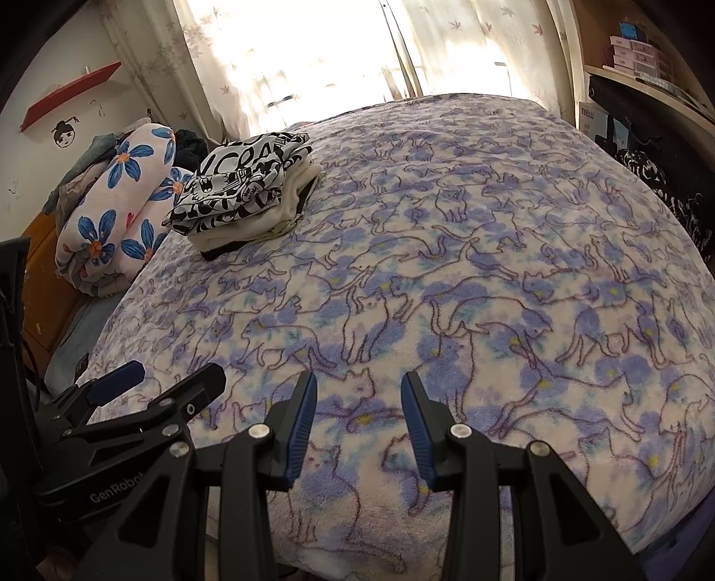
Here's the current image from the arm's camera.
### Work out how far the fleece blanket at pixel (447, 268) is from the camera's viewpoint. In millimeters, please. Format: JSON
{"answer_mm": 332}

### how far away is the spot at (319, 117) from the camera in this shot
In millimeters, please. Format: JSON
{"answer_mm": 1206}

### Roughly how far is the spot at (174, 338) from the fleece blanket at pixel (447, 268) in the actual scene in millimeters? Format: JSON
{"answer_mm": 466}

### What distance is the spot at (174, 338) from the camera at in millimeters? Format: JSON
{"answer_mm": 414}

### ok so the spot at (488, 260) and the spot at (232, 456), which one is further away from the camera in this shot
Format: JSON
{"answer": "spot at (488, 260)"}

